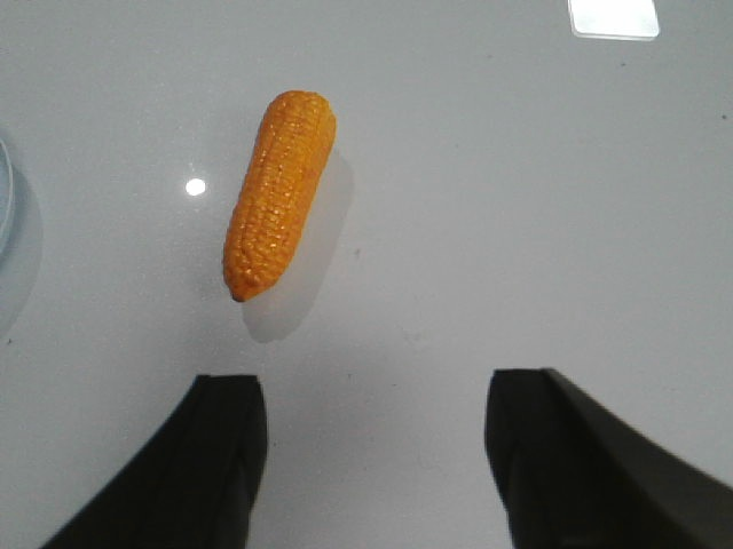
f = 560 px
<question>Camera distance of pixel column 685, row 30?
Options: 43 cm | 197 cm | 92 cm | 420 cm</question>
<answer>43 cm</answer>
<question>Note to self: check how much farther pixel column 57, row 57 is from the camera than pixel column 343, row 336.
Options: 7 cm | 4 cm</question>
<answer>7 cm</answer>
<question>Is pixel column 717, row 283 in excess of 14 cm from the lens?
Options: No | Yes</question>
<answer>Yes</answer>
